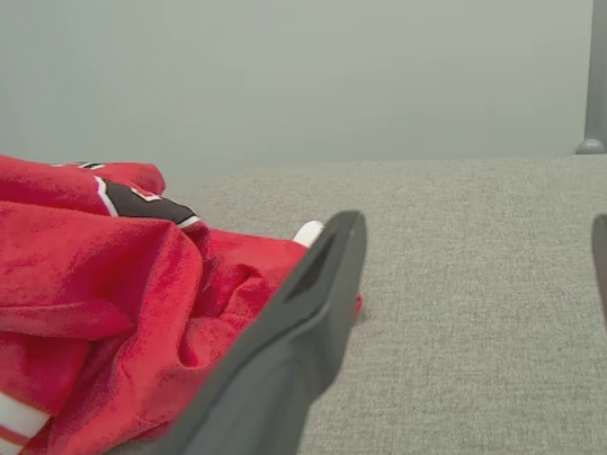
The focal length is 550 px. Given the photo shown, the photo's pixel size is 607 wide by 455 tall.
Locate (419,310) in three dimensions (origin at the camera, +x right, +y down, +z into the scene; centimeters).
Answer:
(5.7, 4.1, 27.0)

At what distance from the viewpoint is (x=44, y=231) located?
231mm

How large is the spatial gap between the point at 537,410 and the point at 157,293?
0.165 m

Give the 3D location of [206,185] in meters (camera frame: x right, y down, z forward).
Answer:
(-0.071, -0.033, 0.462)

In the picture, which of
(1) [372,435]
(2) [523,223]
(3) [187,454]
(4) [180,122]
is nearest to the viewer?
(3) [187,454]

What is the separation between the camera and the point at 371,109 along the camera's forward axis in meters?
0.721

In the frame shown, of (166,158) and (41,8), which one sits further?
(166,158)

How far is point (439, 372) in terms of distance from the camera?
0.236 m

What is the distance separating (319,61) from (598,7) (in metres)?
0.350

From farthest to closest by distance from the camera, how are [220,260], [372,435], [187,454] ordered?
[220,260]
[372,435]
[187,454]

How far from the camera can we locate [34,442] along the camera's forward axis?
0.249m

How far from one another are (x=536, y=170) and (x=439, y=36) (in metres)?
0.335

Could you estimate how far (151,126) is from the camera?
809mm

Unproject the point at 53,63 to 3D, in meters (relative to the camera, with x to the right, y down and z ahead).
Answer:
(-0.305, -0.209, 0.790)

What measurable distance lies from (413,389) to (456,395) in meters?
0.019

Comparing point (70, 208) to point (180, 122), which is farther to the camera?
point (180, 122)

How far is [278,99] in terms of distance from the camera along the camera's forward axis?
0.743m

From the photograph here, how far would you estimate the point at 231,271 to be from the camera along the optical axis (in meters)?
0.276

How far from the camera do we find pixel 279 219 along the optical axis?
1.250 ft

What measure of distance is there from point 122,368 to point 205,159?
599 millimetres

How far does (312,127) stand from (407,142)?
12.7 cm

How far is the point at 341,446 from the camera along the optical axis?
0.221m

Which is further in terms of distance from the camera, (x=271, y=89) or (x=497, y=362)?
(x=271, y=89)
